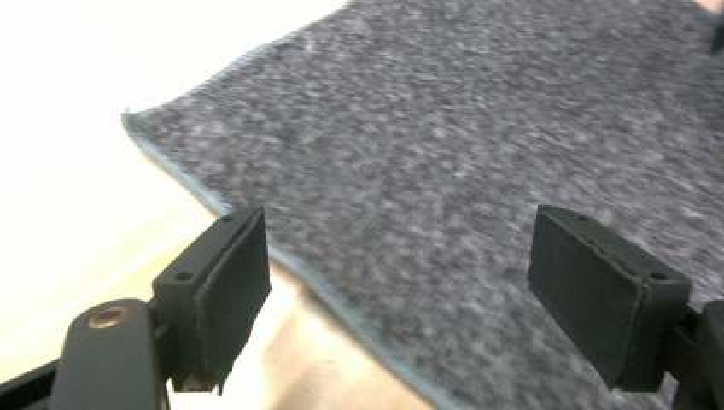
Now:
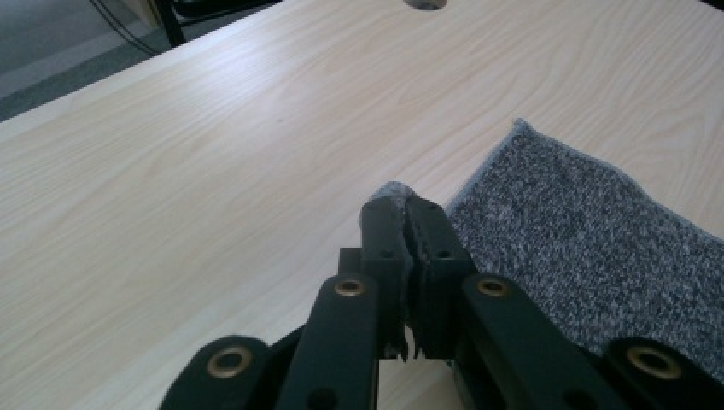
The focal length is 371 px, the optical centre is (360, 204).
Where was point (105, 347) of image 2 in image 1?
out of view
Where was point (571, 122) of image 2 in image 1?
out of view
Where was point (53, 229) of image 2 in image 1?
out of view
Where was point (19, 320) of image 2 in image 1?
out of view
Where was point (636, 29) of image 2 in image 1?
out of view
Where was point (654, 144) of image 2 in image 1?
out of view
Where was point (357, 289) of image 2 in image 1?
on the gripper
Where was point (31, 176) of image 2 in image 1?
out of view
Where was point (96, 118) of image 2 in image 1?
out of view
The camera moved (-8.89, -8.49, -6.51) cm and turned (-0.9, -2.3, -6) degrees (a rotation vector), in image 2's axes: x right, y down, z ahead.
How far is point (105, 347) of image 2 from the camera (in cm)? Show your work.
Match in image 1: out of view, so can't triangulate
Depth ~ 20.0 cm
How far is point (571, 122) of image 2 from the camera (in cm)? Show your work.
Match in image 1: out of view, so can't triangulate
Depth ~ 30.9 cm
